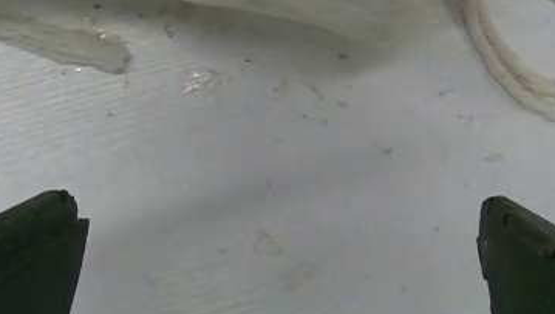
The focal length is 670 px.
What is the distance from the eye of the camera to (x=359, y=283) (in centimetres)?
32.0

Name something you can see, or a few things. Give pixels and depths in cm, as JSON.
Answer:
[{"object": "table", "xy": [279, 215], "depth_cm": 31.1}]

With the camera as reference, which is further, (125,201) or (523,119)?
(523,119)

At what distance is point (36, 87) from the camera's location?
0.951 ft

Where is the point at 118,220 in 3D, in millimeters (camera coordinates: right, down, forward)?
(-69, 28, 297)

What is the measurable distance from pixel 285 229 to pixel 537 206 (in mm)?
132

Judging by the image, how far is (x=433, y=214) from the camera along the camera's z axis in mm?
327

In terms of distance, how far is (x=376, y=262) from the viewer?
1.054 ft

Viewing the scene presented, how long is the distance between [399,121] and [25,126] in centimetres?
17.1

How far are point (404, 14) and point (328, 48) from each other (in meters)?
0.096

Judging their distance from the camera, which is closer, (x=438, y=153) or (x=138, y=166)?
(x=138, y=166)

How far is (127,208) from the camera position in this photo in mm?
298

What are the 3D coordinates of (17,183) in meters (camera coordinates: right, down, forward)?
(-0.110, 0.011, 0.289)

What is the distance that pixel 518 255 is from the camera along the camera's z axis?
12.1 centimetres

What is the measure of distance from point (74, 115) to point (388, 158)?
14.6 cm

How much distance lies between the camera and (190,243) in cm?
30.4

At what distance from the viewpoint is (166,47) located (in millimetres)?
301
